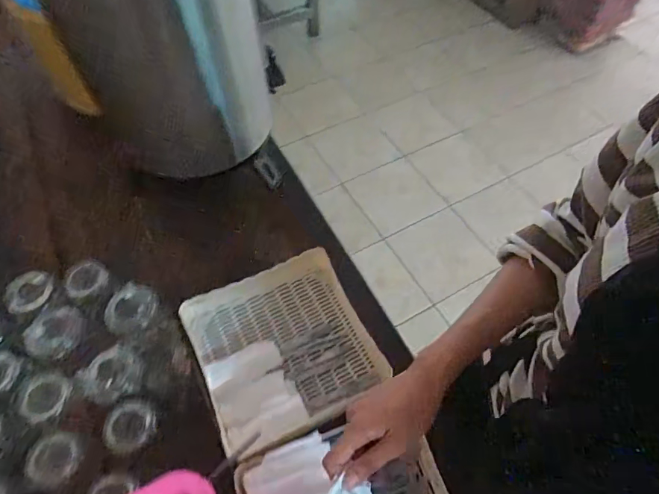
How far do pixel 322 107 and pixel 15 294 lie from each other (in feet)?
4.715

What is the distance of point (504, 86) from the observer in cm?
190.5

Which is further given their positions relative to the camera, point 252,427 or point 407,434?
point 252,427

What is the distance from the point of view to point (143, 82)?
0.586 metres

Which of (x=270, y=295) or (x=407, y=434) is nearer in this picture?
(x=407, y=434)

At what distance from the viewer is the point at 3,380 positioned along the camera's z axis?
0.501m

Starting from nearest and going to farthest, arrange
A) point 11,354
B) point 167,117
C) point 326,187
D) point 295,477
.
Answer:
point 295,477 < point 11,354 < point 167,117 < point 326,187

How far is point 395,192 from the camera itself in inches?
68.16

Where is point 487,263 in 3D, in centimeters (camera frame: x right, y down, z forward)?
(52.2, 5.3, 141.8)

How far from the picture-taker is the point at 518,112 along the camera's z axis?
6.217 ft

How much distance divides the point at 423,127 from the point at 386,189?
0.283m

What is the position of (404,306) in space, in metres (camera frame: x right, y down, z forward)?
(0.241, 0.189, 1.376)

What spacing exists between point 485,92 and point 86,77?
170.4 centimetres

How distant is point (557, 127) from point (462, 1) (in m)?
0.758

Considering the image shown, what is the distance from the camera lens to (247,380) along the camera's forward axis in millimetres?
555

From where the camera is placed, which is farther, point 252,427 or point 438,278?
point 438,278

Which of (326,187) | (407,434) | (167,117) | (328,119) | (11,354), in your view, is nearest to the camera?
(407,434)

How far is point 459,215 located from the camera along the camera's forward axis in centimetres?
153.9

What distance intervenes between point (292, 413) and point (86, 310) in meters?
0.297

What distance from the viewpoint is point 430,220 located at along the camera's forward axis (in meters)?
1.530

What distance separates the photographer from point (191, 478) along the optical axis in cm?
41.4

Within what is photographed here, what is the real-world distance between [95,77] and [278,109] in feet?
3.991

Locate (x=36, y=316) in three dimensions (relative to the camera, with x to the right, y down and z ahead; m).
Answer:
(-0.370, 0.088, 0.555)
